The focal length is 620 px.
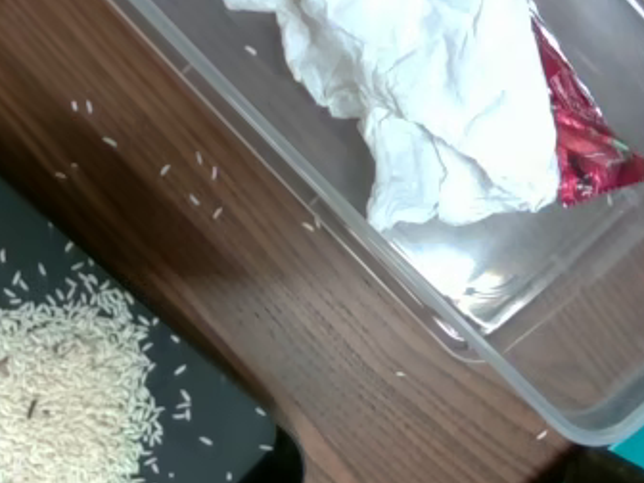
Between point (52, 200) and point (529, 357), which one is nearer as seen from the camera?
point (52, 200)

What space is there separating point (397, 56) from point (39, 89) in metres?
0.163

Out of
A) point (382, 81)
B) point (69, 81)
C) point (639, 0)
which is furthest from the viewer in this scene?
point (639, 0)

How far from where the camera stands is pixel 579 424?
21.6 cm

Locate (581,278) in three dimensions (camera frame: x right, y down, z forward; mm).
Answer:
(129, 19, 321)

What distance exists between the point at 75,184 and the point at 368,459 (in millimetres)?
199

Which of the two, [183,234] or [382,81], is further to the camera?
[183,234]

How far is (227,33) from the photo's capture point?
0.926 ft

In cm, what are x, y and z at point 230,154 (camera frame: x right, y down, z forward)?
(-4.4, -4.1, 29.4)

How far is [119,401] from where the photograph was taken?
0.969ft

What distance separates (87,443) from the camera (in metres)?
0.295

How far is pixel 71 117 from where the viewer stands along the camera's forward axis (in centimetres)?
28.3

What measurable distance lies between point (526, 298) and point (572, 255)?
3.1 cm

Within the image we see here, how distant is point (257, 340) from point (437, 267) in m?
0.095

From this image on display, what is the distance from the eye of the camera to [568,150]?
0.280 metres

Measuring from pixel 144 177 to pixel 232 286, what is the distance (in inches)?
2.64

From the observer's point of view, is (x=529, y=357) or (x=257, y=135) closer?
(x=257, y=135)

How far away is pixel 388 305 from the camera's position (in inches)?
12.27

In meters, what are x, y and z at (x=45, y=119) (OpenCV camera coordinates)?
(-0.129, -0.057, 0.281)

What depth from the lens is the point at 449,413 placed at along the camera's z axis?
322mm

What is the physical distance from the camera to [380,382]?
31.6cm

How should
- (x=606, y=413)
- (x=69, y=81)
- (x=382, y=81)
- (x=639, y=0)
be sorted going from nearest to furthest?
(x=606, y=413) < (x=382, y=81) < (x=69, y=81) < (x=639, y=0)

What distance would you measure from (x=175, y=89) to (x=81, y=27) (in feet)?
0.166
